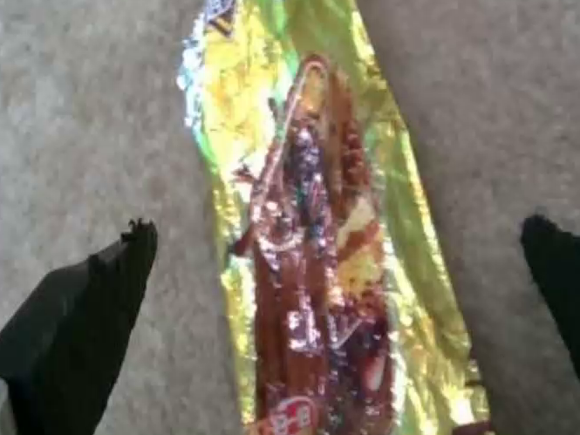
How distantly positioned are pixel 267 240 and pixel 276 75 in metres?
0.039

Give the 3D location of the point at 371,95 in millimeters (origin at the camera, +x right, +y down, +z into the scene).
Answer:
(22, -25, 116)

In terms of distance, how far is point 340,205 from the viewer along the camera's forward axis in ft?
0.403

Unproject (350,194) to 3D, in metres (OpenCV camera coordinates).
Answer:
(0.017, -0.005, 0.121)

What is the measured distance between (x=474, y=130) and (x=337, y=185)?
0.039m

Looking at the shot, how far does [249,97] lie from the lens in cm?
14.0

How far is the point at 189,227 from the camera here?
5.94 inches

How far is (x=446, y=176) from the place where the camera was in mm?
118

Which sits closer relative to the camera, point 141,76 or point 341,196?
point 341,196

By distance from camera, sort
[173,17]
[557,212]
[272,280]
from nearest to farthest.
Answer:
[557,212]
[272,280]
[173,17]

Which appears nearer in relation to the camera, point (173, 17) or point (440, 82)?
point (440, 82)

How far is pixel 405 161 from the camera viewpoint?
0.111 metres

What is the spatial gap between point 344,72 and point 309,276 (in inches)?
1.77

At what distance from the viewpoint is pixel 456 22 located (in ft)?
0.395

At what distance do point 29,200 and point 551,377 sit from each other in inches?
7.88

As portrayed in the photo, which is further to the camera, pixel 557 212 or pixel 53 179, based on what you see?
pixel 53 179

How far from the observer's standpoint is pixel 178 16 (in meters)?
0.162

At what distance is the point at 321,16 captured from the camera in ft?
0.405

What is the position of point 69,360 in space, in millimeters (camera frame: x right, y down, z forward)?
(-42, 21, 81)

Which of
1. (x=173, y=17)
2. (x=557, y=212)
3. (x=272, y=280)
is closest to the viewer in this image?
(x=557, y=212)

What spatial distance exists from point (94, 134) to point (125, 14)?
0.125 ft

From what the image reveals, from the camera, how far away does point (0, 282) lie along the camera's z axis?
0.620 feet

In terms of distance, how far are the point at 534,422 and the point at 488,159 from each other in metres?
0.052
